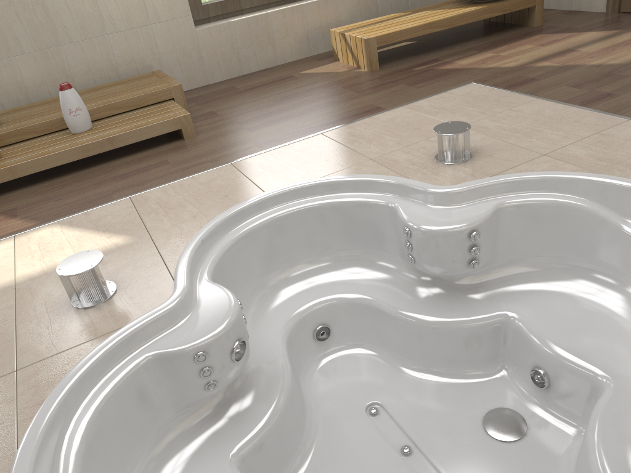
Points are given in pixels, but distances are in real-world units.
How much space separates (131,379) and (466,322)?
3.85ft

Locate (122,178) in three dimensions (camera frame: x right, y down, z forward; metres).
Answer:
(-0.96, -0.29, 2.72)

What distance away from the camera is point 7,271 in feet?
6.79

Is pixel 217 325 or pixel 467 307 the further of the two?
pixel 467 307

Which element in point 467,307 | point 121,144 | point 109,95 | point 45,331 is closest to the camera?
point 45,331

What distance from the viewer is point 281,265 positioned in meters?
2.33

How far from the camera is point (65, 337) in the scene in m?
1.64

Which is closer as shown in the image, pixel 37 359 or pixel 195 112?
pixel 37 359

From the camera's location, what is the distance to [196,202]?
91.9 inches

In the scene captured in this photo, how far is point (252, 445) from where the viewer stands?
170 centimetres

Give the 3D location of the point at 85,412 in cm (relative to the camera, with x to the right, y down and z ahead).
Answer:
(-60, 46, 143)

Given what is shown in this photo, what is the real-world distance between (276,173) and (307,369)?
872 mm

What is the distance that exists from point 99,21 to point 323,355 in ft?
9.22

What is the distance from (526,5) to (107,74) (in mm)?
3035

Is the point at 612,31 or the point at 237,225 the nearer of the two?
the point at 237,225

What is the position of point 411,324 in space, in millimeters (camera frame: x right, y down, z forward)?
(366, 335, 2087)

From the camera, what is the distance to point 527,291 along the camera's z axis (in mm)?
2083

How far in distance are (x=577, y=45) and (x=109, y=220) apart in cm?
301

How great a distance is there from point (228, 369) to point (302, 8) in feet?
11.1

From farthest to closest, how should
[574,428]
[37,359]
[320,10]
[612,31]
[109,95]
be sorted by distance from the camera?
[320,10] > [612,31] > [109,95] > [574,428] > [37,359]

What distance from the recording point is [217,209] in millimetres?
2236

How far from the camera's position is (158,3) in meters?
3.80

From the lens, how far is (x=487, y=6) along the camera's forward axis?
12.8 ft
